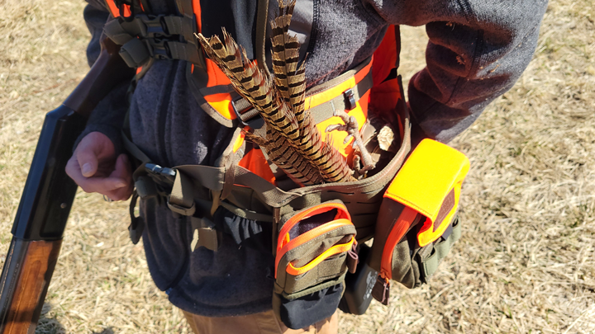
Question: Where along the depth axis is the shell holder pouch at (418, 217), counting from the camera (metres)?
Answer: Approx. 0.781 m

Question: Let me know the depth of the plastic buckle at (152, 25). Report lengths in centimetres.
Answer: Approx. 74.4 cm

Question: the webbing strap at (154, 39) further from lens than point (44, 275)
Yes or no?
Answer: No

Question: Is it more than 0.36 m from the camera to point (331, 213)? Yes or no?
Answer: Yes

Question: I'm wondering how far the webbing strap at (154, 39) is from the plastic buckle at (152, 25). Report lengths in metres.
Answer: Approx. 0.021 m

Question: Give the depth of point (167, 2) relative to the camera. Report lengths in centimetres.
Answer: Approx. 73.0 cm

